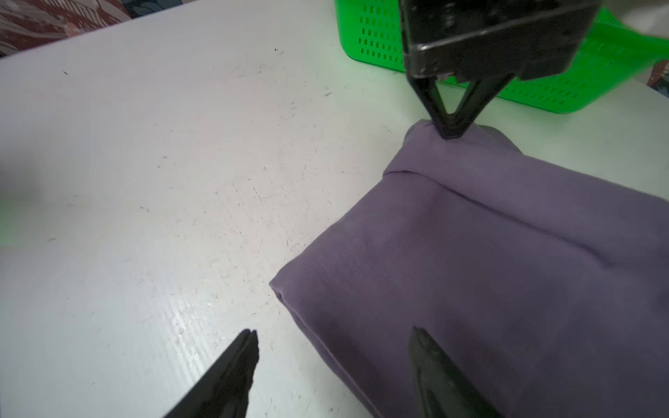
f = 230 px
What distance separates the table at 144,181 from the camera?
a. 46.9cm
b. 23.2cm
b
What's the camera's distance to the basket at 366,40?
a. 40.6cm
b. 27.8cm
b
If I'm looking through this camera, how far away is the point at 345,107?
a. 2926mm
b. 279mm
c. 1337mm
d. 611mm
b
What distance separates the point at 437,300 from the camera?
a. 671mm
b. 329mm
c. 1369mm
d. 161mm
d
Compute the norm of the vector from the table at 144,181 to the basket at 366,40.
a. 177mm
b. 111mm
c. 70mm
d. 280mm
d
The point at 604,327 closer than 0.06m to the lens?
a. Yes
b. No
b
